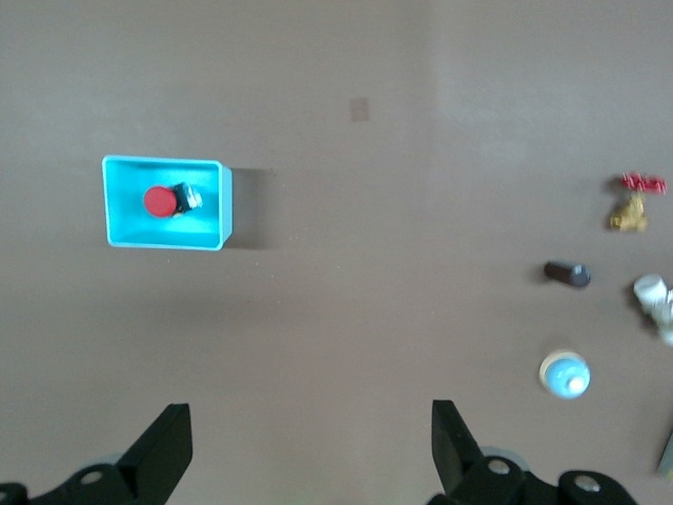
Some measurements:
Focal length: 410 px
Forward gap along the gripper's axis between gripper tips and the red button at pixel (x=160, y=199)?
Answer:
0.328m
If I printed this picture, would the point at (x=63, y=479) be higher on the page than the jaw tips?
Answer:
No
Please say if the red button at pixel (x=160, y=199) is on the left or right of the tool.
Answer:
Left
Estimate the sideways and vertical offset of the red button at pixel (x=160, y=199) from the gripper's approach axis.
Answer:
Left: 0.204m, up: 0.102m
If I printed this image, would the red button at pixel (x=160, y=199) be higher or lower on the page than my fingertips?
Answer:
Higher
